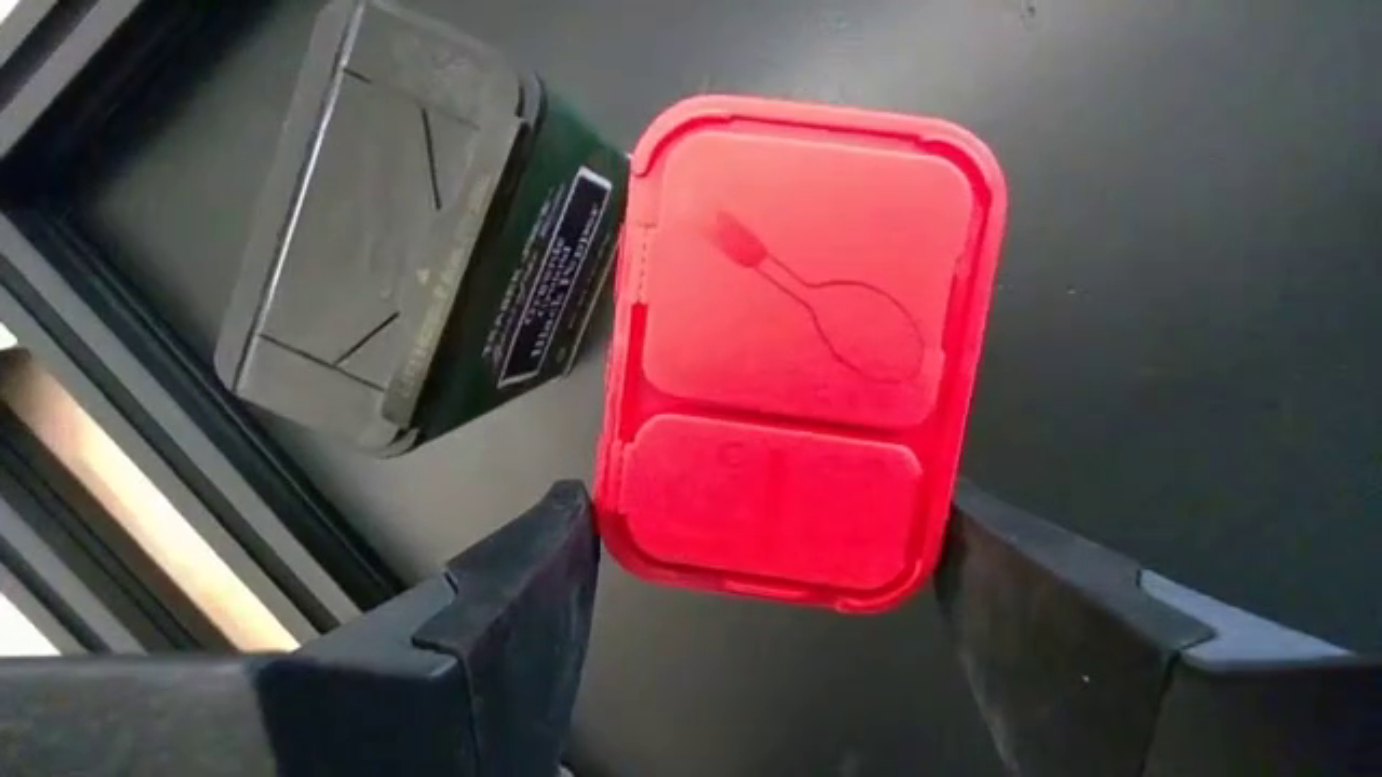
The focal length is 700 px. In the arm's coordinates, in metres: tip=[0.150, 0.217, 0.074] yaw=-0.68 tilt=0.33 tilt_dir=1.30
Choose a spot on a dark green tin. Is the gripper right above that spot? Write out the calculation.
Dark green tin: pixel (411, 238)
Where the gripper would land: (761, 516)
Offset right in the picture ~ -0.048 m
Offset up in the picture ~ 0.041 m
Picture right, in the arm's axes = (cos(yaw), sin(yaw)) = (cos(-0.68), sin(-0.68)) = (0.778, -0.629)
Picture up, in the arm's axes = (-sin(yaw), cos(yaw)) = (0.629, 0.778)
Move = offset right * picture right + offset up * picture up = -0.048 * (0.778, -0.629) + 0.041 * (0.629, 0.778) = (-0.012, 0.062) m
Goal = tip + move = (0.150, 0.217) + (-0.012, 0.062) = (0.138, 0.279) m
Distance to move = sqrt((-0.012)**2 + 0.062**2) = 0.063 m
Lined up (within 0.02 m)? 0.063 >= 0.02, so no
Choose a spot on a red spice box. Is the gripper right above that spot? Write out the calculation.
Red spice box: pixel (800, 344)
Where the gripper would land: (761, 516)
Offset right in the picture ~ 0.005 m
Offset up in the picture ~ 0.026 m
Picture right, in the arm's axes = (cos(yaw), sin(yaw)) = (cos(-0.68), sin(-0.68)) = (0.778, -0.629)
Picture up, in the arm's axes = (-sin(yaw), cos(yaw)) = (0.629, 0.778)
Move = offset right * picture right + offset up * picture up = 0.005 * (0.778, -0.629) + 0.026 * (0.629, 0.778) = (0.020, 0.017) m
Goal = tip + move = (0.150, 0.217) + (0.020, 0.017) = (0.170, 0.234) m
Distance to move = sqrt(0.020**2 + 0.017**2) = 0.026 m
Lined up (within 0.02 m)? 0.026 >= 0.02, so no
